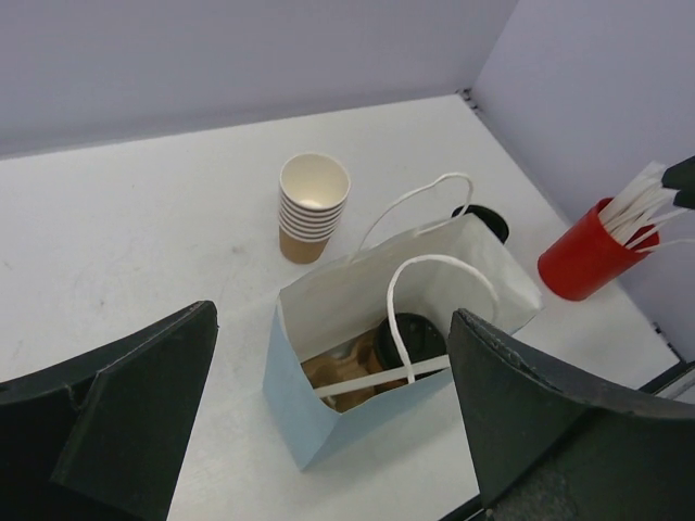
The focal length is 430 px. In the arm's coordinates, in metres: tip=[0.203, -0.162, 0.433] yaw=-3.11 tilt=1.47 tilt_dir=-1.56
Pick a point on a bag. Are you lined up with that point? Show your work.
Bag: at (333, 304)
Going straight down, the gripper lands at: (259, 475)
Error right in the image ≈ 0.048 m
Error up in the image ≈ 0.138 m
Image right, in the arm's axes = (cos(yaw), sin(yaw)) = (cos(-3.11), sin(-3.11)) = (-1.000, -0.032)
Image up, in the arm's axes = (-sin(yaw), cos(yaw)) = (0.032, -1.000)
Move = error right × image right + error up × image up = 0.048 × (-1.000, -0.032) + 0.138 × (0.032, -1.000) = (-0.044, -0.140) m
New position = tip + move = (0.203, -0.162) + (-0.044, -0.140) = (0.159, -0.302) m
Distance to move = √((-0.044)² + (-0.140)²) = 0.147 m
Lined up (within 0.02 m)? 0.147 ≥ 0.02, so no
